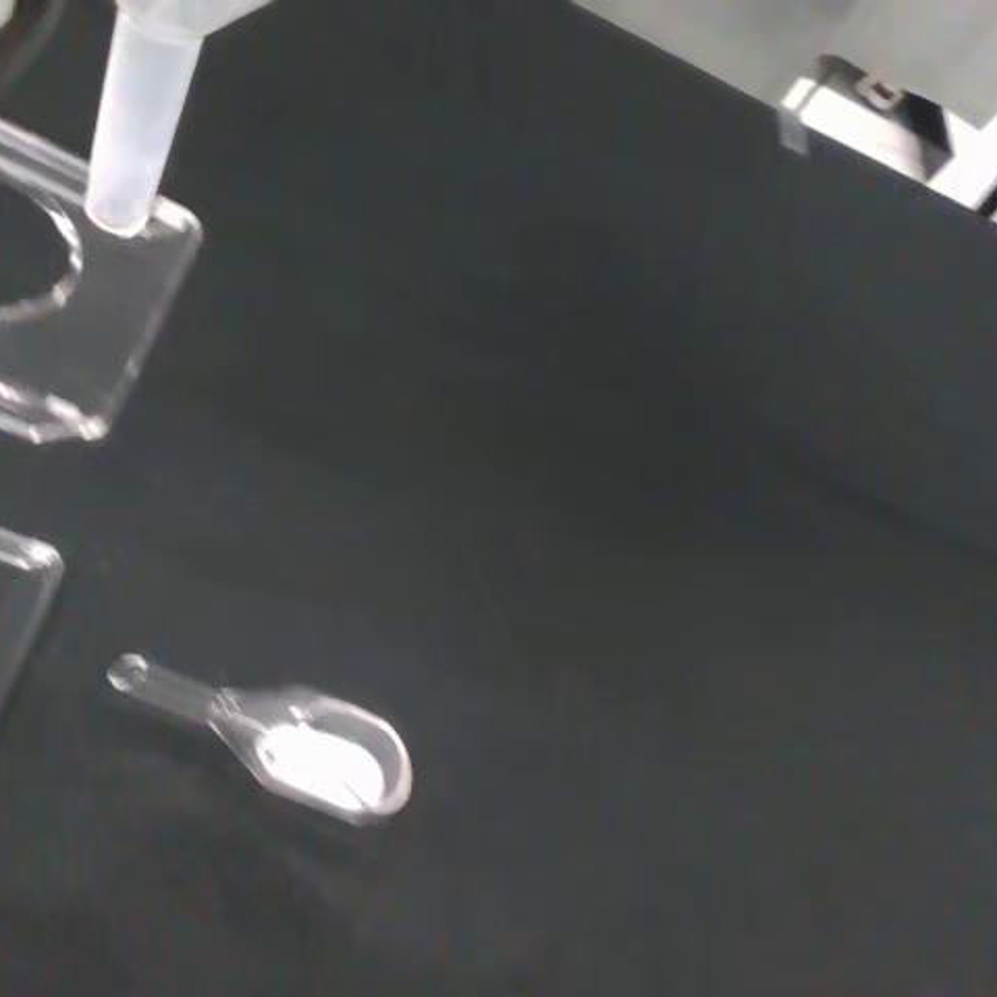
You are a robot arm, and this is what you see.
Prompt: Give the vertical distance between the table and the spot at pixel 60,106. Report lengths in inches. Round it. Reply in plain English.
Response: Relative to the table, the height of the spot at pixel 60,106 is 0 in.

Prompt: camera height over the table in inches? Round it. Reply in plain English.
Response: The camera is 15 in above the table.

